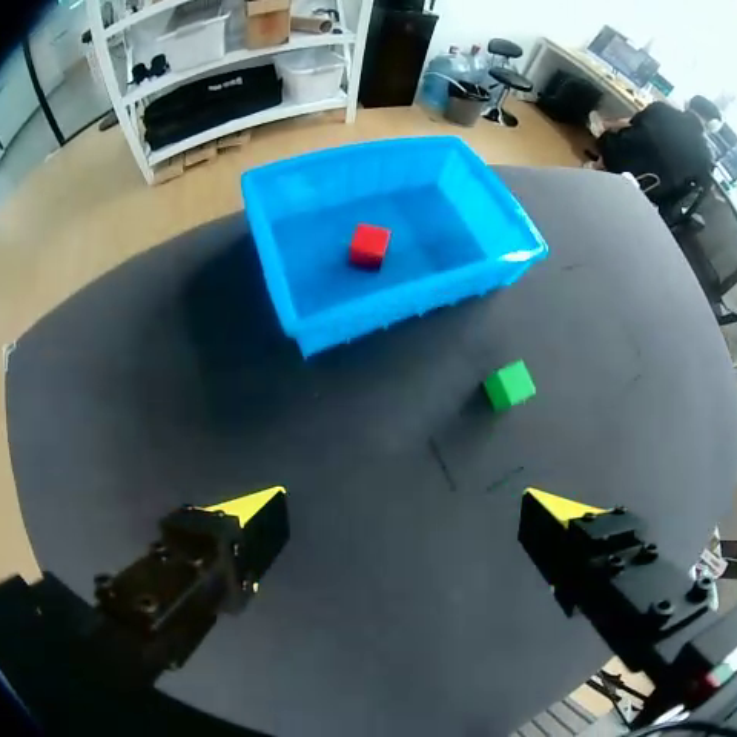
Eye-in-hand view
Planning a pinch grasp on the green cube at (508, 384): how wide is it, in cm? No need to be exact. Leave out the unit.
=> 4
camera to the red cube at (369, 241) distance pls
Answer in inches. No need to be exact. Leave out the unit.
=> 10
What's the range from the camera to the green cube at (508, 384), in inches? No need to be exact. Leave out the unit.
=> 10
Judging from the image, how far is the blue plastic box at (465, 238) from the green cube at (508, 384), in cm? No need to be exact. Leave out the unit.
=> 17
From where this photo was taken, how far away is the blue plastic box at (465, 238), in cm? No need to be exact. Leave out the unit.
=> 32
